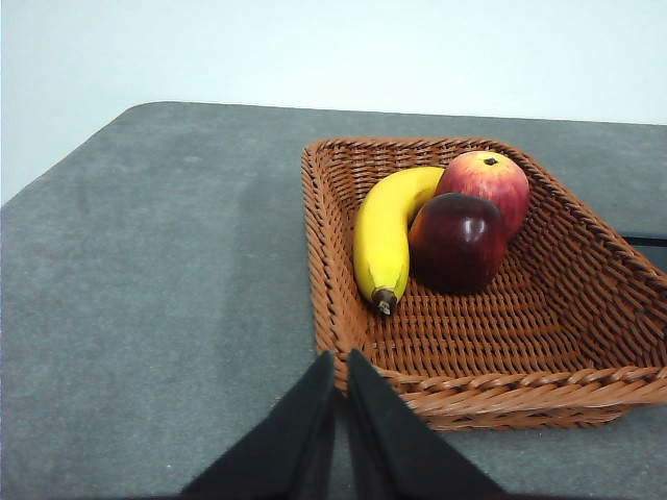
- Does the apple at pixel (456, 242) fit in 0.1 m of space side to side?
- Yes.
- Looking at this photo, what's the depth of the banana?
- Around 0.347 m.
